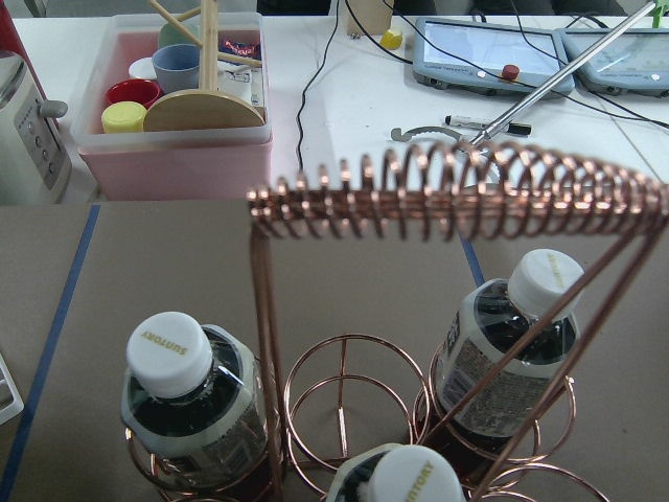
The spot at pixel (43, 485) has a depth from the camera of 35.2 cm.
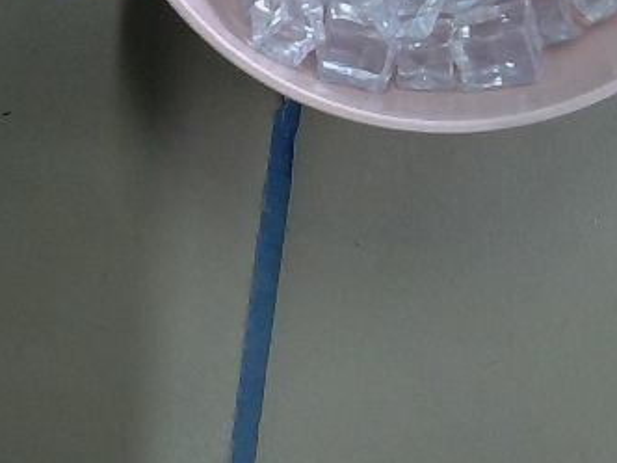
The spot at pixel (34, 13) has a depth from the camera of 32.5 cm.
